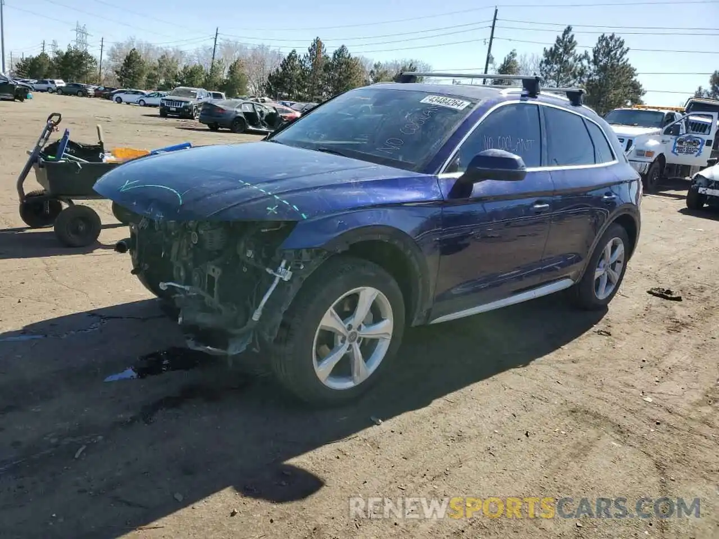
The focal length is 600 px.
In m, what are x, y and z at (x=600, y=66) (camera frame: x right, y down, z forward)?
(27.14, -22.84, 67.88)

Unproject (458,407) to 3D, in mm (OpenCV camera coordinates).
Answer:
(620, 871, 3797)

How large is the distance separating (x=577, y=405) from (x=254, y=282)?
2.27 m

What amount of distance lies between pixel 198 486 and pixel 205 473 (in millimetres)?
102

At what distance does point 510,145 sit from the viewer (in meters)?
4.44

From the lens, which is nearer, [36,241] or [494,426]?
[494,426]

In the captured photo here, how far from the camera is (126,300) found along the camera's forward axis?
505cm

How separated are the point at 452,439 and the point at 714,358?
2928mm

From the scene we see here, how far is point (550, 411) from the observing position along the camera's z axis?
12.7ft

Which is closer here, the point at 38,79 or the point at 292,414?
the point at 292,414

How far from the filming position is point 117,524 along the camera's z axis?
2518mm

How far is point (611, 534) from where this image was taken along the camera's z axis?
2.81 metres

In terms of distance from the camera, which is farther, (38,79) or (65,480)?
(38,79)

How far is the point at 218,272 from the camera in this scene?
133 inches

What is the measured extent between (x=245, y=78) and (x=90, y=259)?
66154 mm

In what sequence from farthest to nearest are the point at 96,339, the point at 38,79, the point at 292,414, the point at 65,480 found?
1. the point at 38,79
2. the point at 96,339
3. the point at 292,414
4. the point at 65,480

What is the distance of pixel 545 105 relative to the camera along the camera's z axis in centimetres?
483

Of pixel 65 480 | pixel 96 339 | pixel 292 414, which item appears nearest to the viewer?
pixel 65 480

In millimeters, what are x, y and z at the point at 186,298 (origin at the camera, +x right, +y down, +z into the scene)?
(-988, 168, 3441)

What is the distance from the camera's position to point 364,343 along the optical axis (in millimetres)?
3766

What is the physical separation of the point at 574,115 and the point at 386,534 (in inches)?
156

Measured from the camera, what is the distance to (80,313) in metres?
4.68

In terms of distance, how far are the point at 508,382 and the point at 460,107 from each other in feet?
6.42
